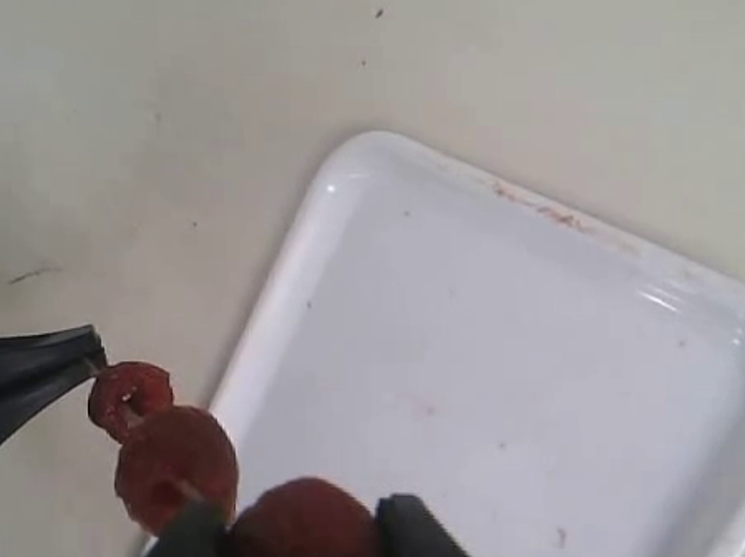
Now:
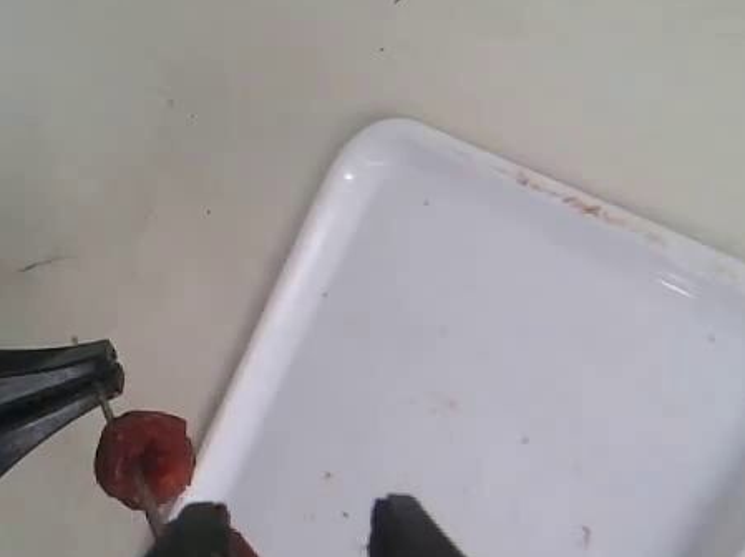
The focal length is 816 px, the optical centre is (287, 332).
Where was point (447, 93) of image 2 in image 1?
[426, 106]
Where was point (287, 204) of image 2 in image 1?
[272, 215]
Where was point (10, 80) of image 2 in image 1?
[1, 93]
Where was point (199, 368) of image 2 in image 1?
[186, 377]
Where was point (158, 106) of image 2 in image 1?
[146, 119]
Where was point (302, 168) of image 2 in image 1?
[287, 179]
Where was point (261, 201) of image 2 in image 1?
[246, 212]
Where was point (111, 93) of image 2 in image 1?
[101, 106]
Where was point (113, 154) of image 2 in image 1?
[102, 167]
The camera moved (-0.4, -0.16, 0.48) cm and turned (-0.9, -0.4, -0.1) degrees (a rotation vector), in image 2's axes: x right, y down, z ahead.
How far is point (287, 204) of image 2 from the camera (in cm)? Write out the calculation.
Match in image 1: (272, 215)
Lens distortion: small
Without the rotation = (272, 215) rotated by (0.9, 0.4, 0.1) degrees = (278, 202)
Disparity in x = 278 − 287 = -9 px, too small to triangulate
Depth by eye ≈ 34.8 cm
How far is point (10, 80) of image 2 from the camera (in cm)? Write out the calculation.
Match in image 1: (1, 93)
Lens distortion: small
Without the rotation = (1, 93) rotated by (0.9, 0.4, 0.1) degrees = (6, 79)
Disparity in x = 6 − 10 = -4 px, too small to triangulate
Depth by eye ≈ 56.1 cm
